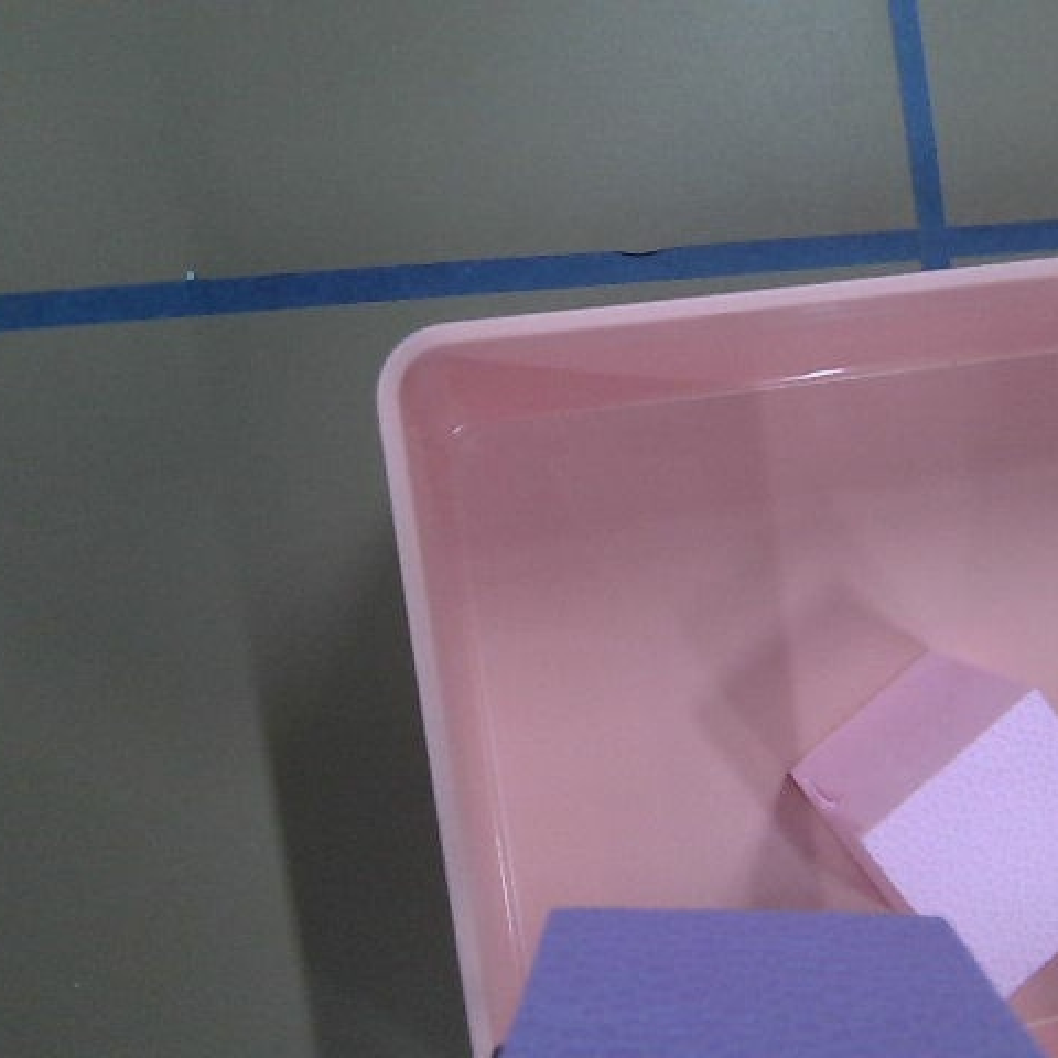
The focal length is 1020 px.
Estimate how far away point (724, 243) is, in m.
0.31
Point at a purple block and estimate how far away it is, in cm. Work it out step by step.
Pixel: (627, 981)
Edges: (527, 984), (988, 984)
Apparent span = 988 - 527 = 461 px
Actual span ≈ 5.5 cm
Distance = focal length * actual span / apparent span = 1020 * 5.5 / 461 = 12.2 cm
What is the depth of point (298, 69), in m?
0.29
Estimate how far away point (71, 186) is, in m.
0.28
